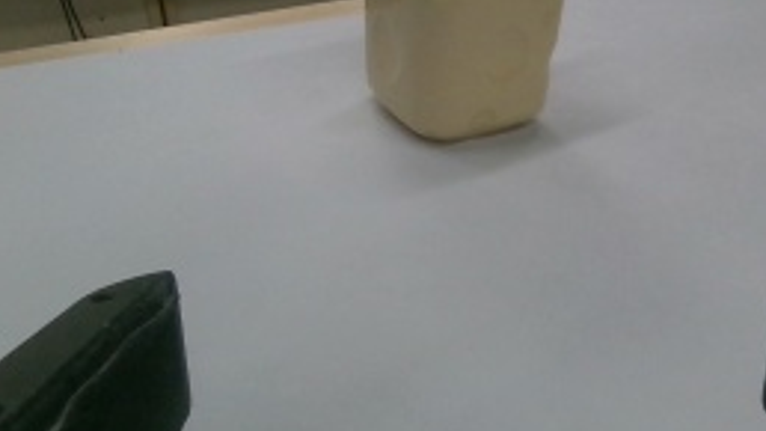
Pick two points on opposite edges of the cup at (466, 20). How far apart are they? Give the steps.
Real size ≈ 9.5 cm
Opposite edges: (366, 20), (559, 20)
Size in pixels = 559 - 366 = 193 px
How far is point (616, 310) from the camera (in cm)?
23.7
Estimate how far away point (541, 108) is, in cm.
34.3
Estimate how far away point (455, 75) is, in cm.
30.2
